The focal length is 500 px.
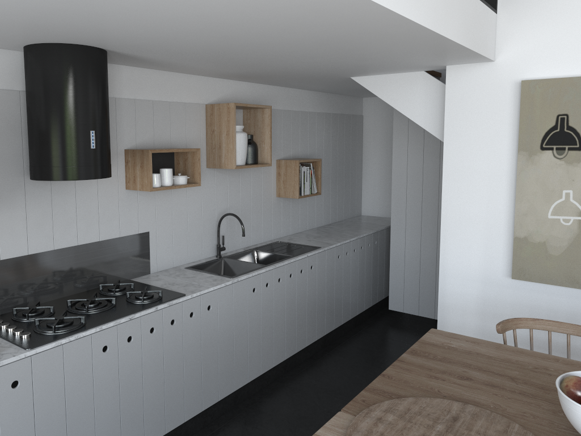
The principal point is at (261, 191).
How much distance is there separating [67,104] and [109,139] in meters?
0.31

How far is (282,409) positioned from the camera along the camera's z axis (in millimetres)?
3390

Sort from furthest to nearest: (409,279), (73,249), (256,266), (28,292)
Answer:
(409,279) > (256,266) > (73,249) > (28,292)

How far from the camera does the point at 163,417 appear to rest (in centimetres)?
289

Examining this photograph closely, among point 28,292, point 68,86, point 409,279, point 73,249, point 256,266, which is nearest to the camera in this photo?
point 68,86

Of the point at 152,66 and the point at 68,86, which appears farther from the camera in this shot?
the point at 152,66

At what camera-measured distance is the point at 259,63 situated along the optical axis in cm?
318

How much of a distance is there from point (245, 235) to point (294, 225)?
2.45 ft

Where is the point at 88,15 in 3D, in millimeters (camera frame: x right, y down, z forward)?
(-662, -670, 1914)

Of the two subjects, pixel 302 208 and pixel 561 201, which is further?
pixel 302 208

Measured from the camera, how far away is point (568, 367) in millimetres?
2036

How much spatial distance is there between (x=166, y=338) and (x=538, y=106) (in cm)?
256

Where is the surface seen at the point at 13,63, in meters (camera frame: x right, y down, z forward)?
(-1.32, -0.67, 2.66)

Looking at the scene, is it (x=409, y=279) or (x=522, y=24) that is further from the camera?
(x=409, y=279)

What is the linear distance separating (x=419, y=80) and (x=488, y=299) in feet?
5.16

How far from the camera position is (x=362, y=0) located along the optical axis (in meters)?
1.72

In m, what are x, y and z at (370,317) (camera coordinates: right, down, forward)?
(1.11, 1.29, 5.10)

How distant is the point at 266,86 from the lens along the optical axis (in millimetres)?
4428

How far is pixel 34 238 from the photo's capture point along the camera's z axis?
9.18 ft

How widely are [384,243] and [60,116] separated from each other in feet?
12.2

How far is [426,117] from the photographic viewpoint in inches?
141

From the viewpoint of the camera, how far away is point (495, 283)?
325cm

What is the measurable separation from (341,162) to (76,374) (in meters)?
3.82
